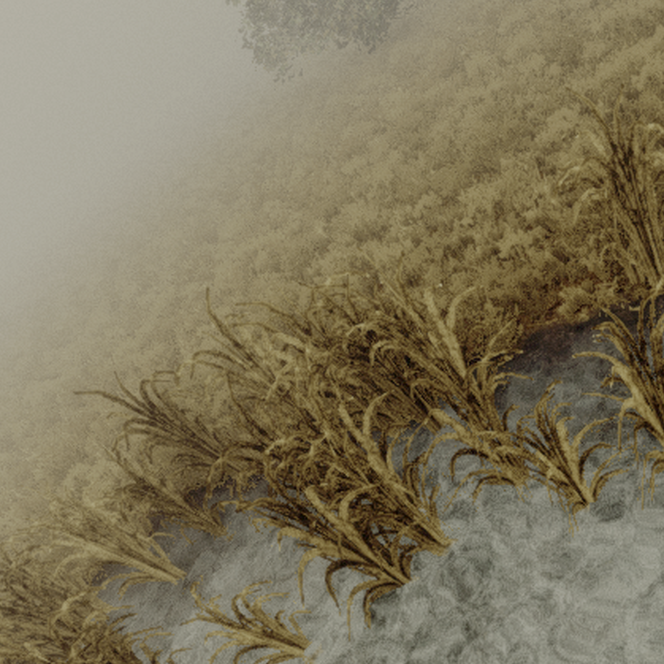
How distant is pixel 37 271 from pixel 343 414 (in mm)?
34050

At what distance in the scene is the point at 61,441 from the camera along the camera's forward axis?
983 centimetres

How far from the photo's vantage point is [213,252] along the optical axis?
42.0 ft

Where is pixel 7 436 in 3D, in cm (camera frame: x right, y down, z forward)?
(-724, 239, 1234)

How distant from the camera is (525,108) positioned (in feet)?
26.5

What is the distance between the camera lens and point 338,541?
132 inches

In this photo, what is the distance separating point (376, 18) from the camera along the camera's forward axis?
16.6 m

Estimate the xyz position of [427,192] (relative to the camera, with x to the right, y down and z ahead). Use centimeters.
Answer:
(159, -227, 819)

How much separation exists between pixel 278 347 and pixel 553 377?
4.08 m

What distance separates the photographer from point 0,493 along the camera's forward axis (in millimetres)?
9907

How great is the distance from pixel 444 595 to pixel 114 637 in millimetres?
3504

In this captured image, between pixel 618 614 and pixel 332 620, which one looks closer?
pixel 618 614

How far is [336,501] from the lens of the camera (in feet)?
11.4

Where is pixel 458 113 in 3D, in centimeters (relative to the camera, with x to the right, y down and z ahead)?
(237, -401, 922)

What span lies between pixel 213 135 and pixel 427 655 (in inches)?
1125

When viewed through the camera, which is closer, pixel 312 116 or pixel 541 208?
pixel 541 208

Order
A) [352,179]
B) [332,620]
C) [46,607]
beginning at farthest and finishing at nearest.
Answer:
[352,179], [46,607], [332,620]

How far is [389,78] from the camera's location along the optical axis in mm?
14490

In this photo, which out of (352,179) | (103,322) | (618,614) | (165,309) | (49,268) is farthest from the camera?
(49,268)

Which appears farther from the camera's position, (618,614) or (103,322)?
(103,322)

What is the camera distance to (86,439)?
9.43m

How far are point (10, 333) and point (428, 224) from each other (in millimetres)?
20727
